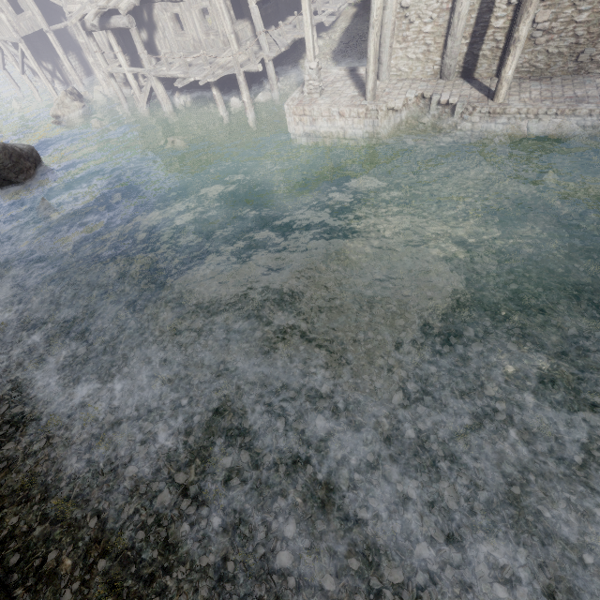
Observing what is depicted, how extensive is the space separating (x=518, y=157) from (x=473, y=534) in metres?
11.7

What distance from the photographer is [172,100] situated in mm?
20109

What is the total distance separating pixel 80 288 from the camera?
410 inches

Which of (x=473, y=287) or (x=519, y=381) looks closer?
(x=519, y=381)

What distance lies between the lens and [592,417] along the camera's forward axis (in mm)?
5594

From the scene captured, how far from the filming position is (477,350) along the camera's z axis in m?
6.78

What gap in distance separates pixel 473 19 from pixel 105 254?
53.5 ft

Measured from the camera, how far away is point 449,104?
11.6 metres

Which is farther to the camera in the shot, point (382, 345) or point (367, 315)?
point (367, 315)

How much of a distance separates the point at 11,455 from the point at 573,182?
16651 mm

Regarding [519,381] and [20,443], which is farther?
[20,443]

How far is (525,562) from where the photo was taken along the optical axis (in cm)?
445

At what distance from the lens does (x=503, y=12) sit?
34.9 ft

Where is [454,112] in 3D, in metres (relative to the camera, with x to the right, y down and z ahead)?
(5.94, -7.24, 11.55)

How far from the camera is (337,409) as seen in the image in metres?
6.39

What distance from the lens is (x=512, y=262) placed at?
8117 millimetres

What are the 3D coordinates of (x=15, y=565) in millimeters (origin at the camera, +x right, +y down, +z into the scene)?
(-4761, 4447, 5020)

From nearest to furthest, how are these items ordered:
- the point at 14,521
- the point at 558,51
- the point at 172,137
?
the point at 14,521, the point at 558,51, the point at 172,137

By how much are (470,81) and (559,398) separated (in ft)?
41.4

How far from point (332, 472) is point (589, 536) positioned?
3937mm

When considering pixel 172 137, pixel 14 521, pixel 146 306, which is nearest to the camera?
pixel 14 521

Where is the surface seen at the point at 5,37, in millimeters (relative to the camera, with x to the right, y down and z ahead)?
(-23142, -20640, 23547)

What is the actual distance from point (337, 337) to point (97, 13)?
21853mm
